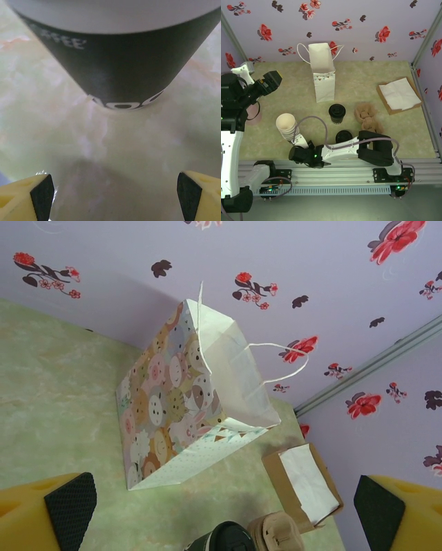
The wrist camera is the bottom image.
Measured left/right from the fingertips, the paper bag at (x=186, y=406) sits 5.3cm to the left.
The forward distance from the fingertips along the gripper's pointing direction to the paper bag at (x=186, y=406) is 24.1cm.
